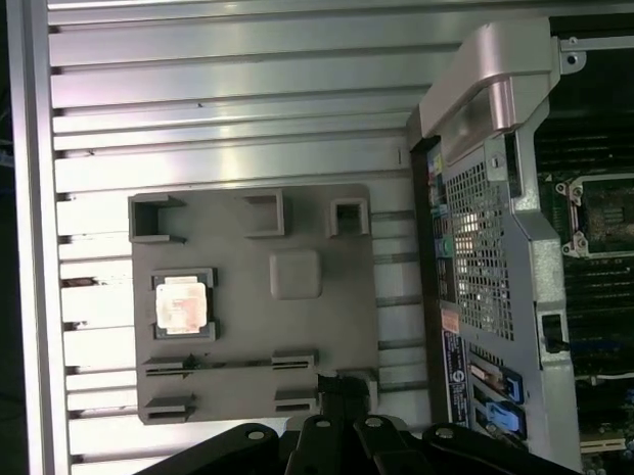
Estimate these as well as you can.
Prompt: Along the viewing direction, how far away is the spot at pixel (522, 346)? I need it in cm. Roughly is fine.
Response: 22 centimetres.

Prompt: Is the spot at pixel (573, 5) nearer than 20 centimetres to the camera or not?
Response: No.

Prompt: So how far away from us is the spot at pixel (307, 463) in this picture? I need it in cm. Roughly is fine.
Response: 9 centimetres.

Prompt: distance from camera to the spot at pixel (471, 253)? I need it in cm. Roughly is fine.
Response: 28 centimetres.

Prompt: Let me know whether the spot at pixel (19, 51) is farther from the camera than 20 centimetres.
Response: Yes.

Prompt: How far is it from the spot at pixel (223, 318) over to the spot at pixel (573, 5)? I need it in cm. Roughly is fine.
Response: 45 centimetres.

